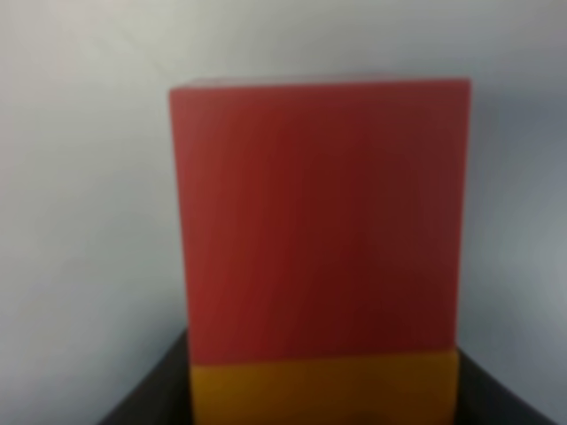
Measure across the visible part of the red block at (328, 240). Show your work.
Actual span ≈ 5.0 cm
Opposite edges: (319, 83), (336, 355)
Apparent span = √((336 − 319)² + (355 − 83)²) = 273 px
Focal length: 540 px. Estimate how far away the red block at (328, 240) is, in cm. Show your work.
Distance from the camera = focal length × actual span / apparent span = 540 × 5.0 / 273 = 9.9 cm
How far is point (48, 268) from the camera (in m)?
0.135
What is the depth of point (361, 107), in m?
0.088
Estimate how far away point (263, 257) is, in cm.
9.5
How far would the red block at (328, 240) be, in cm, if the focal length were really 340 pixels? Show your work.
Distance from the camera = focal length × actual span / apparent span = 340 × 5.0 / 273 = 6.2 cm
